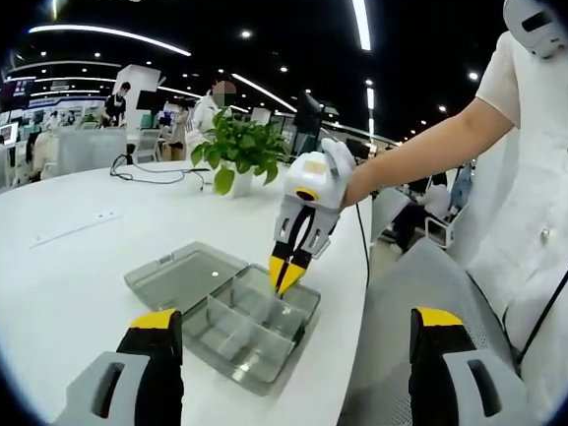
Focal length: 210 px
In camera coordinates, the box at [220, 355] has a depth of 0.15 m.
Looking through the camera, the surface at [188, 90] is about 4.59 m away.
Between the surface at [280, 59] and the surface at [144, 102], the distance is 2.81 m.
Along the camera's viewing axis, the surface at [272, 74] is 4.12 m out.
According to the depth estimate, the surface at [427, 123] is 3.91 m from the camera.
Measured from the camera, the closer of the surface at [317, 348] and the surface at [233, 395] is the surface at [233, 395].
